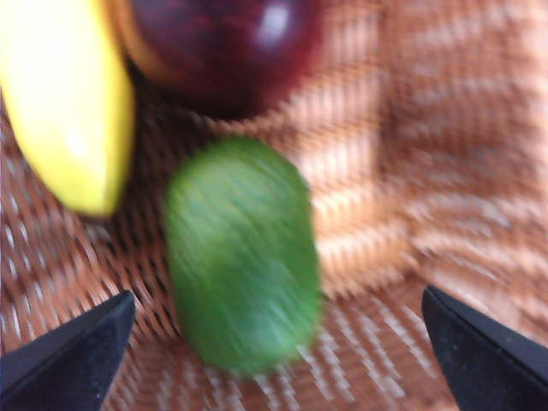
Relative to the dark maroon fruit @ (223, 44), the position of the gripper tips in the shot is lower.
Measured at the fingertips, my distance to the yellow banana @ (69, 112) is 8.8 centimetres.
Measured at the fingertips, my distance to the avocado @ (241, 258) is 1.9 centimetres.
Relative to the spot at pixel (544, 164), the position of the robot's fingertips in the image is lower.
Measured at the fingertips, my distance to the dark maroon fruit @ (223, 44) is 7.7 centimetres.
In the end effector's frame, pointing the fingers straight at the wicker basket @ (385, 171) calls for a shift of 4.9 centimetres right and 2.2 centimetres up.
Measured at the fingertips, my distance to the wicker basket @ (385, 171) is 9.0 centimetres.
